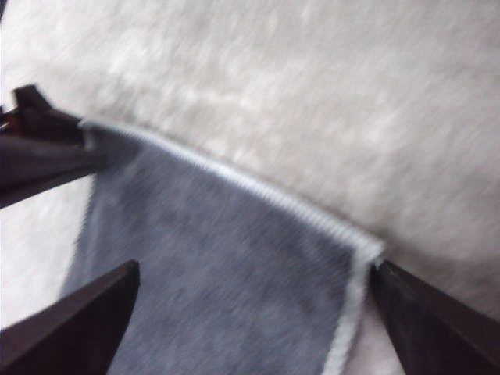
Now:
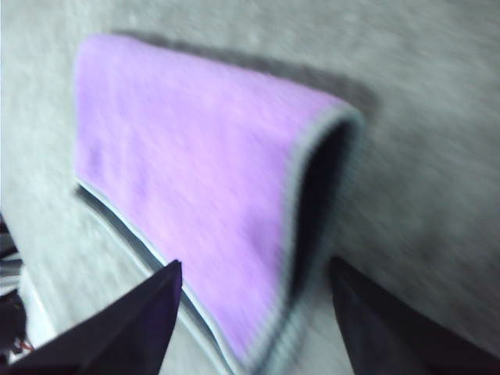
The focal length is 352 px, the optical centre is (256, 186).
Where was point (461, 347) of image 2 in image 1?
on the gripper
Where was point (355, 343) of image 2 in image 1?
on the gripper
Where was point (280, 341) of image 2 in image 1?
out of view
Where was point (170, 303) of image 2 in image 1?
on the gripper
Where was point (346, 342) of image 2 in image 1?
on the gripper
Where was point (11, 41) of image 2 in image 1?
out of view
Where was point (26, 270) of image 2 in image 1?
out of view
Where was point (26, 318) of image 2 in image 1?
out of view
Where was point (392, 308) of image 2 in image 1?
on the gripper
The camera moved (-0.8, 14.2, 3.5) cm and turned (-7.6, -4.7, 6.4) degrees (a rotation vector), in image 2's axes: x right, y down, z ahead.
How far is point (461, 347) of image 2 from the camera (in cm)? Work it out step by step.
Match in image 1: it moves with the camera, so can't triangulate
Depth ≈ 7.2 cm
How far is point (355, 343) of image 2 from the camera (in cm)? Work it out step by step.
Match in image 1: it moves with the camera, so can't triangulate
Depth ≈ 10.3 cm
